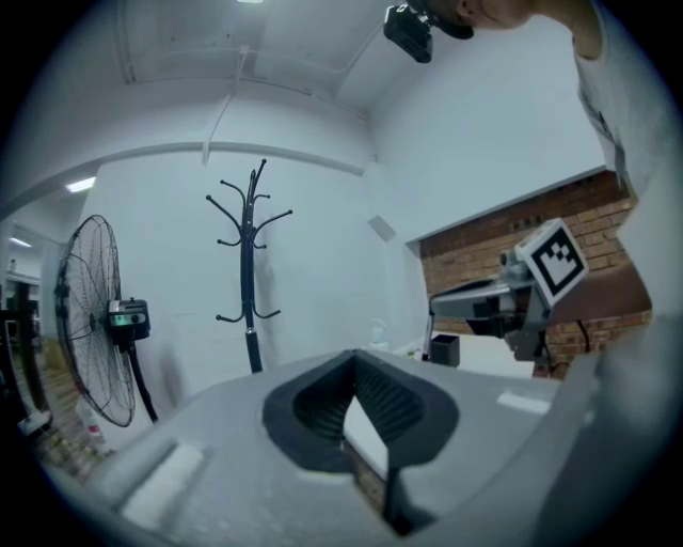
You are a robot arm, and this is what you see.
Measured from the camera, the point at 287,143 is 0.980m away.
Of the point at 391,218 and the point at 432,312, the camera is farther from the point at 391,218.
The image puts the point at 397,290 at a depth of 1.190m.
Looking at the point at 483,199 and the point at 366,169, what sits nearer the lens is the point at 483,199.
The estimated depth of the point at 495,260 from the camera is 0.742m.
